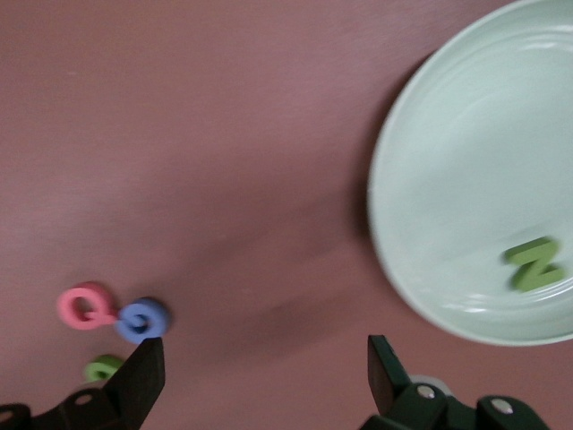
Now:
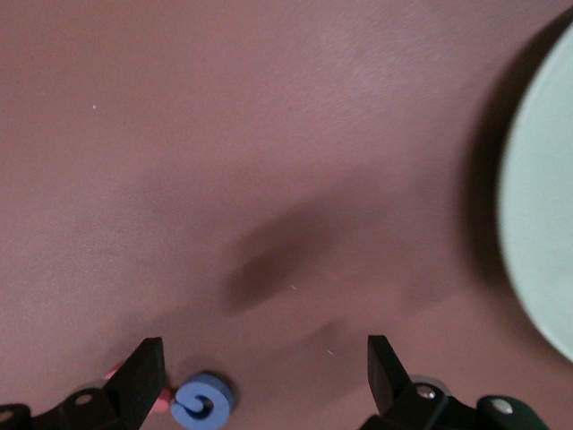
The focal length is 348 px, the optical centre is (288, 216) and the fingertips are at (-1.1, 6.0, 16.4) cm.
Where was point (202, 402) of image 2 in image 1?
[142, 320]
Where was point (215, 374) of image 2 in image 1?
[155, 300]
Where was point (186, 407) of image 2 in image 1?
[128, 322]
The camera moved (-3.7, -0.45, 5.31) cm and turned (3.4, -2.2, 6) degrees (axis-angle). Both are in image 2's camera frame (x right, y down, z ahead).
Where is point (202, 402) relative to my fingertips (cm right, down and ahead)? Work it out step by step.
Same point in image 1: (142, 320)
Lens distortion: small
Corrected for the turn = (142, 320) rotated by (-3.4, 2.2, -6) degrees = (167, 355)
Parallax in y = 355 − 402 = -47 px
Pixels from centre = 355 − 216 = 139 px
Depth = (focal length × move down − pixels from centre × move ahead) ÷ parallax = (348 × (-0.45) − 139 × 5.31) ÷ (-47) = (-156.6 − 738.09) ÷ (-47) = -894.69 ÷ (-47) = 19.0 cm
Right of the camera ≈ -4.8 cm
Down from the camera ≈ 10.3 cm
From the fingertips = (right, down, depth) − fingertips = (-4.8, 10.3, 19.0) − (-1.1, 6.0, 16.4) = (-3.7, 4.3, 2.6) cm
Between the fingers? no
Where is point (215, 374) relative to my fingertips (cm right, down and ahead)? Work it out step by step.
Same point in image 1: (155, 300)
Lens distortion: small
Corrected for the turn = (155, 300) rotated by (-3.4, 2.2, -6) degrees = (178, 334)
Parallax in y = 334 − 374 = -40 px
Pixels from centre = 334 − 216 = 118 px
Depth = (focal length × move down − pixels from centre × move ahead) ÷ parallax = (348 × (-0.45) − 118 × 5.31) ÷ (-40) = (-156.6 − 626.58) ÷ (-40) = -783.18 ÷ (-40) = 19.6 cm
Right of the camera = (x − centre x) × depth ÷ focal length = (215 − 288) × 19.6 ÷ 348 = -4.1 cm
Down from the camera = (y − centre y) × depth ÷ focal length = (374 − 216) × 19.6 ÷ 348 = 8.9 cm
From the fingertips = (right, down, depth) − fingertips = (-4.1, 8.9, 19.6) − (-1.1, 6.0, 16.4) = (-3.0, 2.9, 3.2) cm
Between the fingers? no
